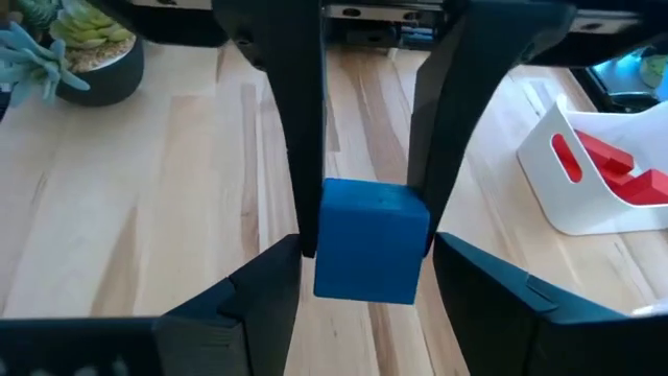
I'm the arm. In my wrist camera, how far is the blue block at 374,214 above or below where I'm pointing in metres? up 0.016 metres
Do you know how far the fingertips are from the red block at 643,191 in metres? 0.391 metres
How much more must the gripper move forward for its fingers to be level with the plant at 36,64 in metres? 0.171 metres
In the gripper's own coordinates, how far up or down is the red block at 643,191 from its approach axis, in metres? down 0.069 metres
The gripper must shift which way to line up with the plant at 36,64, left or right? left
